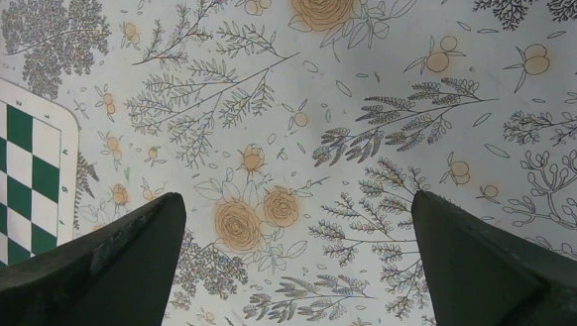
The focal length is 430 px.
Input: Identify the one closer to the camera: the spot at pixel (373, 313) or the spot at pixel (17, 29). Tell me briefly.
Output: The spot at pixel (373, 313), it seems.
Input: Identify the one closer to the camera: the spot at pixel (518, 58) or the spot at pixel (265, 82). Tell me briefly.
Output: The spot at pixel (518, 58), it seems.
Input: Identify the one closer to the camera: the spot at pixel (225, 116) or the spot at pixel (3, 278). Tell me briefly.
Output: The spot at pixel (3, 278), it seems.
